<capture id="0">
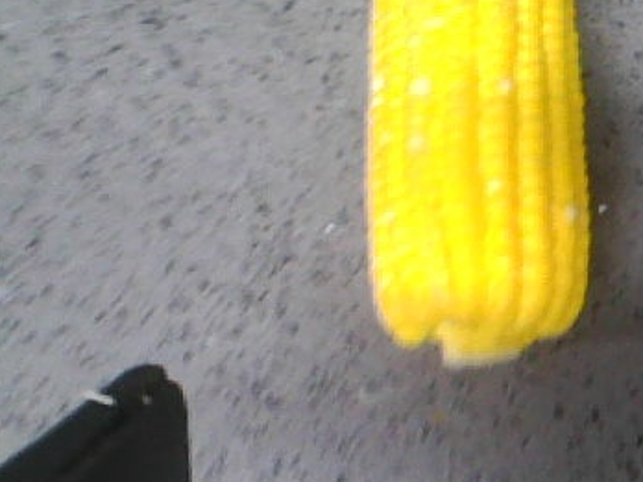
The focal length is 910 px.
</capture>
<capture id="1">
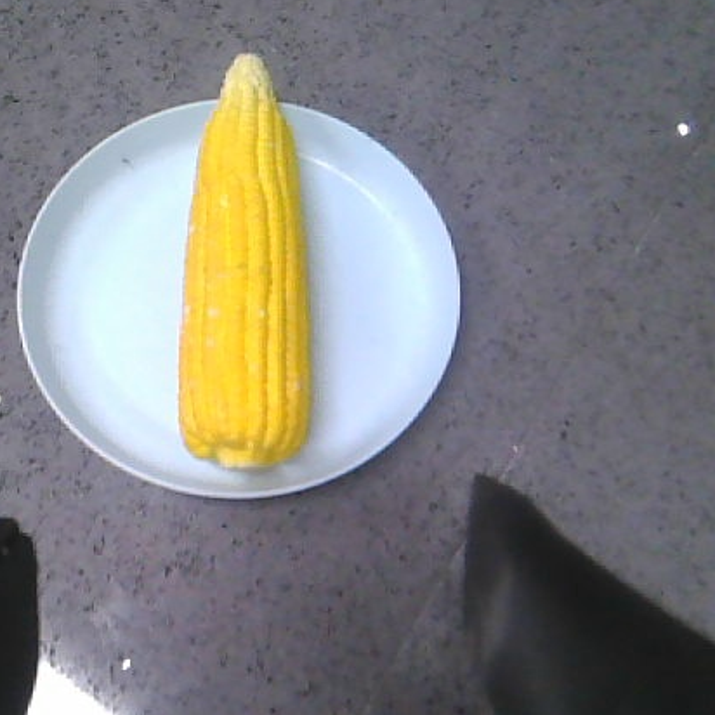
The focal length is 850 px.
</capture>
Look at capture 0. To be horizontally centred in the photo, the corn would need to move left.
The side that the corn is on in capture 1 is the left.
